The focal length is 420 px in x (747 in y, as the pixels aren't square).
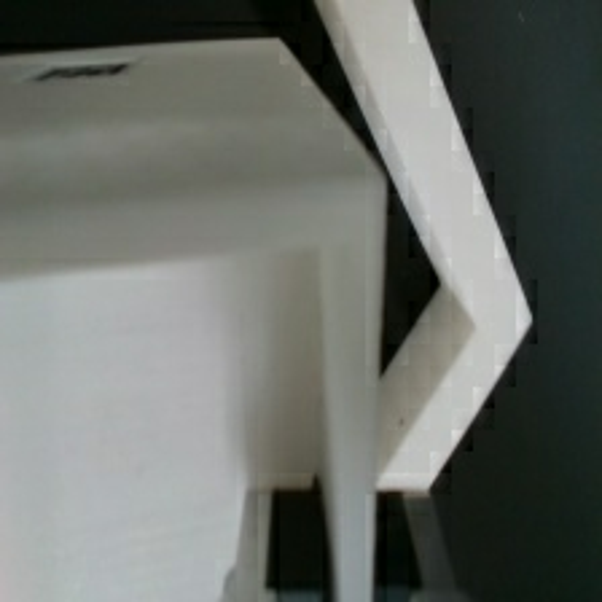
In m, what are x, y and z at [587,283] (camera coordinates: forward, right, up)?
(0.221, 0.146, 0.004)

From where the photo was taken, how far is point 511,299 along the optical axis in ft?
0.589

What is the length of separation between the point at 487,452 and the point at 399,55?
5.59 inches

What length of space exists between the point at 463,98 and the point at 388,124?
0.172ft

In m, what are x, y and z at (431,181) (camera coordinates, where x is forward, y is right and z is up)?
(0.160, 0.048, 0.024)

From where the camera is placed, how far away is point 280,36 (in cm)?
16.3

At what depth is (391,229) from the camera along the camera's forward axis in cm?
18.9

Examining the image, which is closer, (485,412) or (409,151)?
(409,151)

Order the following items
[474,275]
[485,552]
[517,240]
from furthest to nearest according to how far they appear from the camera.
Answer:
[485,552], [517,240], [474,275]

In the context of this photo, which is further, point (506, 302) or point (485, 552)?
point (485, 552)

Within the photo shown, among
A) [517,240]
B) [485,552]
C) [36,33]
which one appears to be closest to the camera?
[36,33]

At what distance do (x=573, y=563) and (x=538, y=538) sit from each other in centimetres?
3.4

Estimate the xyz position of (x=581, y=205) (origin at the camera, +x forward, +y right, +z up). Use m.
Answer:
(0.210, 0.136, 0.025)

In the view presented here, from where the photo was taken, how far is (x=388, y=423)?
0.628 feet

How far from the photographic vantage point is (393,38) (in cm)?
14.5

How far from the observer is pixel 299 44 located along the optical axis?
165mm

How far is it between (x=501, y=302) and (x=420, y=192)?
0.049 metres

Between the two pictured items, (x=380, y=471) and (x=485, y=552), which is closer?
(x=380, y=471)

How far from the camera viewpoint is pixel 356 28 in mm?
142

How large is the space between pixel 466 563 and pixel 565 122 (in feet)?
0.466

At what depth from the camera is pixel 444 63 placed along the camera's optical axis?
179mm

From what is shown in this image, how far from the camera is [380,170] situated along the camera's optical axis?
18.1cm

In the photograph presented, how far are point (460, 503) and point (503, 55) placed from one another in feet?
0.433
